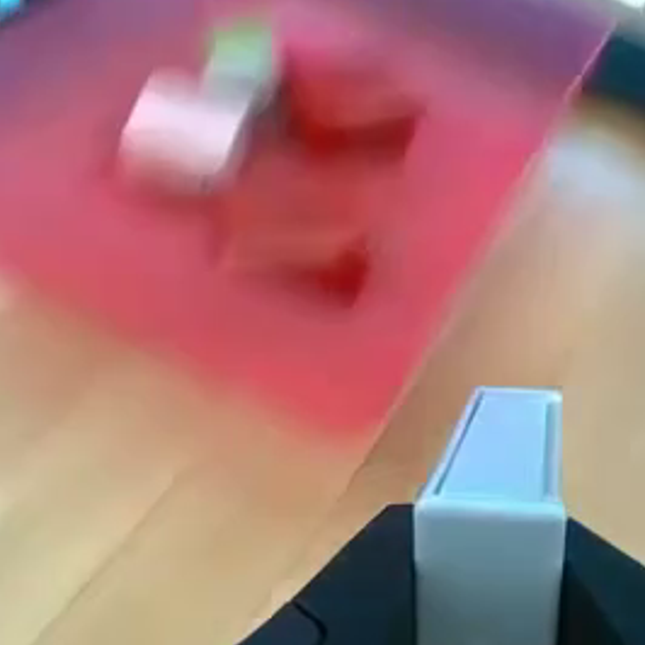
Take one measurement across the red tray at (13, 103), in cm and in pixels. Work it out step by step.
True size ≈ 20.2 cm
Edge pixels: (32, 8), (486, 238)
Size in the image = √((486 - 32)² + (238 - 8)²) = 509 px
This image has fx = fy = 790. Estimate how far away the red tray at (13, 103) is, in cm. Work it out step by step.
Distance from the camera = focal length · true size / size in the image = 790 · 20.2 / 509 = 31.4 cm
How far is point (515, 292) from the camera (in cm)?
34.1
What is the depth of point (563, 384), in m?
0.314
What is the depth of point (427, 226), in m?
0.355
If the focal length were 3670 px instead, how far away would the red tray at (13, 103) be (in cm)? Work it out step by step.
Distance from the camera = focal length · true size / size in the image = 3670 · 20.2 / 509 = 145.6 cm
